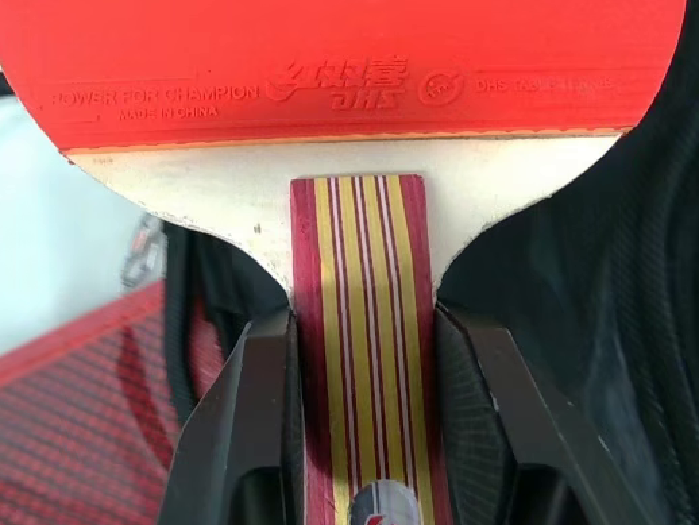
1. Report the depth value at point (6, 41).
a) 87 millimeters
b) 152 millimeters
a)
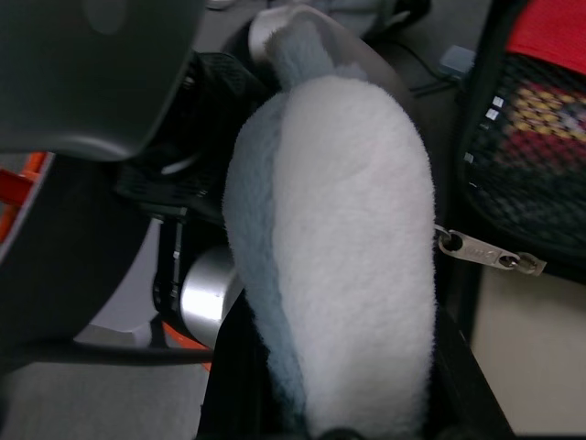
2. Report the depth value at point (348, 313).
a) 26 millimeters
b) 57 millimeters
b)
